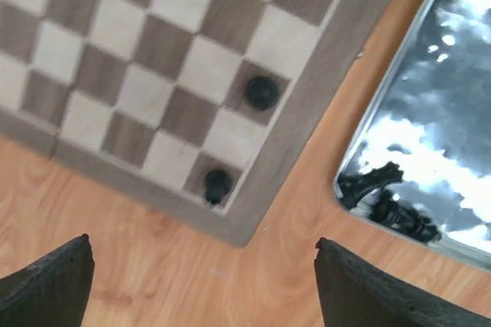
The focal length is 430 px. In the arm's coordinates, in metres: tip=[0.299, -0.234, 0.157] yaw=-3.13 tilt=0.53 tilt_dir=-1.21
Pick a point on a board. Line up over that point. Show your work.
Board: pixel (97, 53)
Going straight down, the gripper lands at: (244, 149)
Offset right in the picture ≈ -0.089 m
Offset up in the picture ≈ 0.054 m
Picture right, in the arm's axes = (cos(yaw), sin(yaw)) = (cos(-3.13), sin(-3.13)) = (-1.000, -0.012)
Picture up, in the arm's axes = (-sin(yaw), cos(yaw)) = (0.012, -1.000)
Move = offset right × picture right + offset up × picture up = -0.089 × (-1.000, -0.012) + 0.054 × (0.012, -1.000) = (0.090, -0.053) m
Goal = tip + move = (0.299, -0.234) + (0.090, -0.053) = (0.389, -0.287) m
Length of the move = √(0.090² + (-0.053)²) = 0.104 m
Lined up before moving (within 0.02 m)? 0.104 ≥ 0.02, so no
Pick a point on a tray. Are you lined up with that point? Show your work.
Tray: pixel (488, 122)
Going straight down, the gripper lands at: (244, 149)
Offset right in the picture ≈ 0.143 m
Offset up in the picture ≈ 0.020 m
Picture right, in the arm's axes = (cos(yaw), sin(yaw)) = (cos(-3.13), sin(-3.13)) = (-1.000, -0.012)
Picture up, in the arm's axes = (-sin(yaw), cos(yaw)) = (0.012, -1.000)
Move = offset right × picture right + offset up × picture up = 0.143 × (-1.000, -0.012) + 0.020 × (0.012, -1.000) = (-0.143, -0.022) m
Goal = tip + move = (0.299, -0.234) + (-0.143, -0.022) = (0.156, -0.256) m
Length of the move = √((-0.143)² + (-0.022)²) = 0.145 m
Lined up (within 0.02 m)? 0.145 ≥ 0.02, so no
